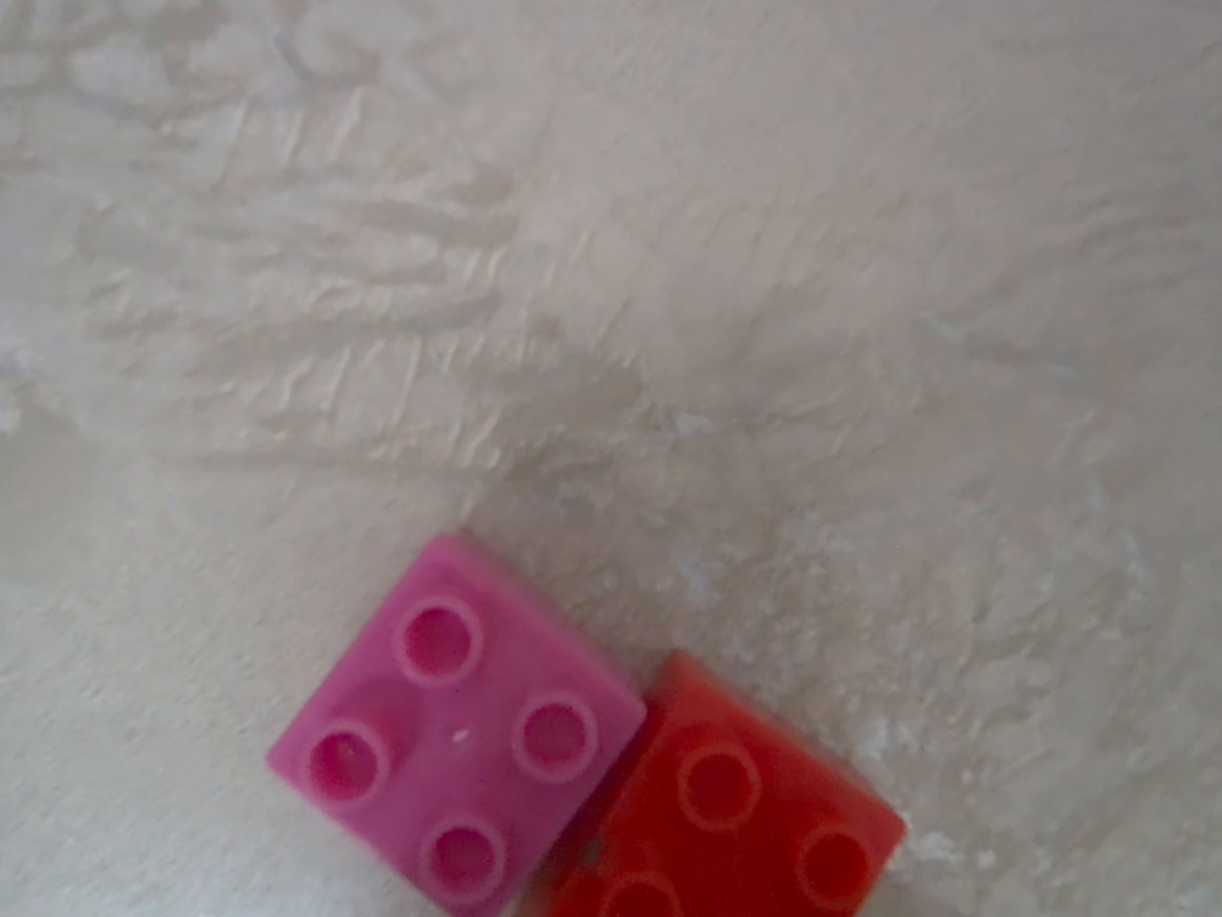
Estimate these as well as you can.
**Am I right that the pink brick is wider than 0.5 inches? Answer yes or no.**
Yes.

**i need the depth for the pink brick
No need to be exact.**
~4 inches.

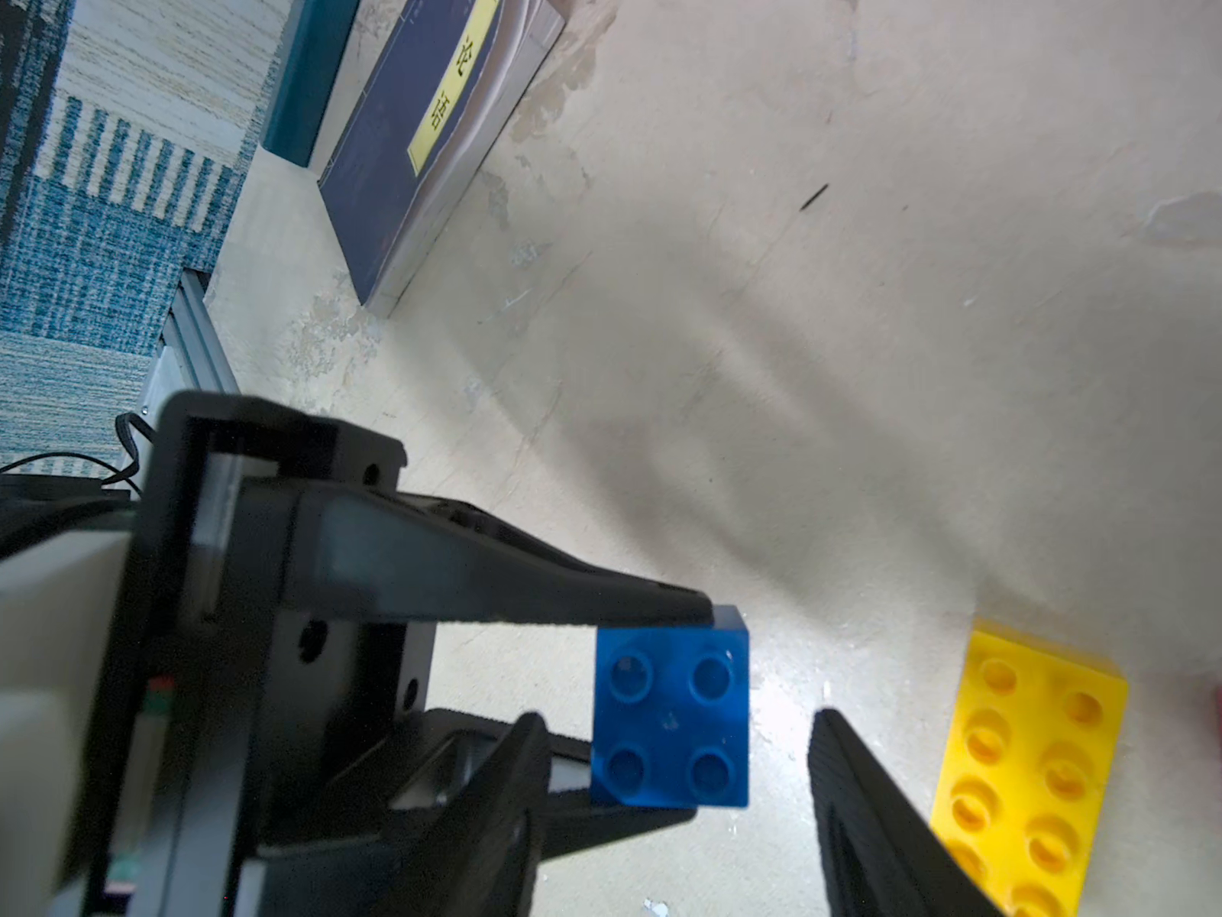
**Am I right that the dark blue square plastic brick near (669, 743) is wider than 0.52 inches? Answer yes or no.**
Yes.

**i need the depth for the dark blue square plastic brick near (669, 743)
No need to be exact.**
~4 inches.

